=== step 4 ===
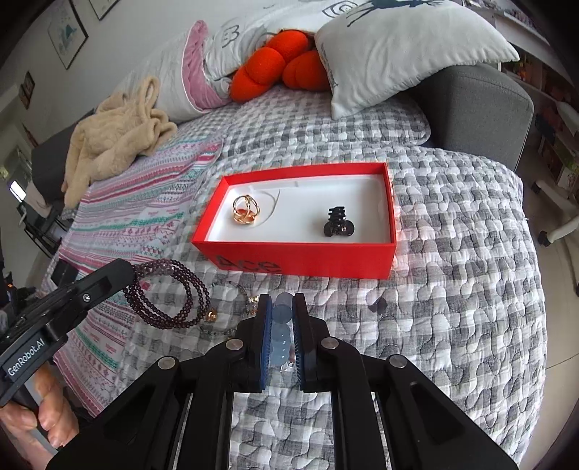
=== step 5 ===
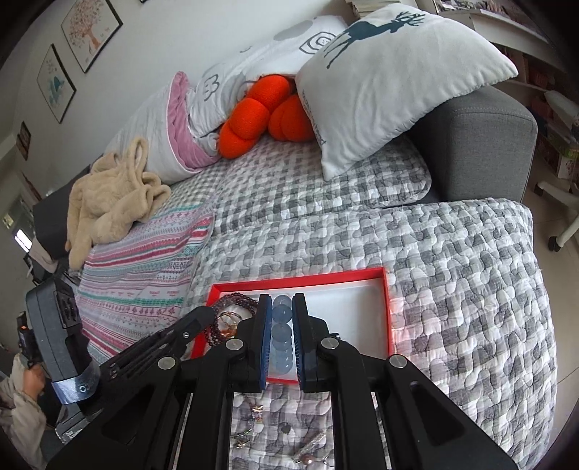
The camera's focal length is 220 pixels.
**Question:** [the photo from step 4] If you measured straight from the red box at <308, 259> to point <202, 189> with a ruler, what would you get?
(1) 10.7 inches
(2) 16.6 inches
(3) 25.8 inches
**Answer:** 1

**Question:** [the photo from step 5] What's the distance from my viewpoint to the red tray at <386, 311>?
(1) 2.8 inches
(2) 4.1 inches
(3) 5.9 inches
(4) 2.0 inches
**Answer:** 3

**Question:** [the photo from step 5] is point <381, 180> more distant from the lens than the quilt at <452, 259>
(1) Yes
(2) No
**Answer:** 1

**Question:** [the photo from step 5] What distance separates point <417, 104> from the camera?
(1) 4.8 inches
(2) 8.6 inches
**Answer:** 2

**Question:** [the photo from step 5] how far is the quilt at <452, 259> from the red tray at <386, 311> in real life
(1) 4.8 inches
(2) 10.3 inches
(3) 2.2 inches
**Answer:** 1

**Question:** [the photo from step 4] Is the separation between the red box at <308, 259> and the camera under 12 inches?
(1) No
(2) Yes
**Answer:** 2

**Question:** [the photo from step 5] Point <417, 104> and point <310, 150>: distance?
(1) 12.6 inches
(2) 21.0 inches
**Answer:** 1

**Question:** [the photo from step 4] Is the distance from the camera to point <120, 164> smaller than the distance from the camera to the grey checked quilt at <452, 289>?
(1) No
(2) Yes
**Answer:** 1

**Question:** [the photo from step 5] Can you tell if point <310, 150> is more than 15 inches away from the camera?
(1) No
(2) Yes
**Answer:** 2

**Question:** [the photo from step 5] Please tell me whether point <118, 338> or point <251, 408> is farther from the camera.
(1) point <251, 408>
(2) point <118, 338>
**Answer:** 2

